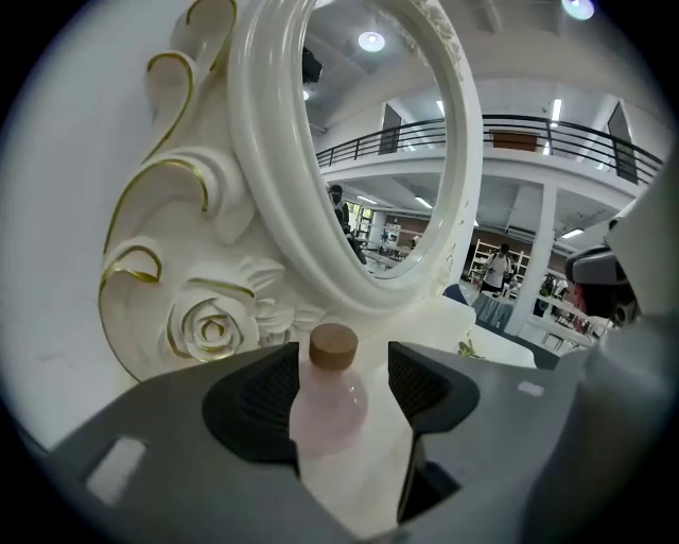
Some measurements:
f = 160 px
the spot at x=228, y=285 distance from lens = 9 cm
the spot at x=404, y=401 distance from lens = 7 cm
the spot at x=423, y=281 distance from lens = 32 cm
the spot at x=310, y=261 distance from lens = 12 cm
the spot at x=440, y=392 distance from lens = 5 cm
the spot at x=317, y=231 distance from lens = 11 cm
